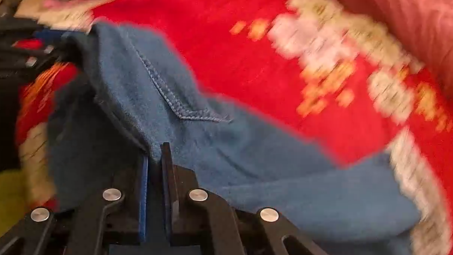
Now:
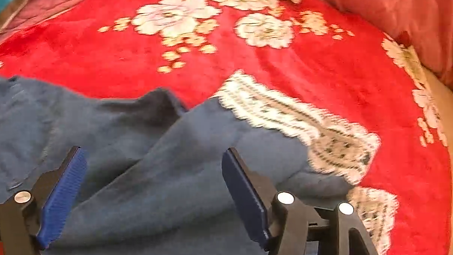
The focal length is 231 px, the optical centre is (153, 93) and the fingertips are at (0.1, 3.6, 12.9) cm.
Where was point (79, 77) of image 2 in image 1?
[209, 79]
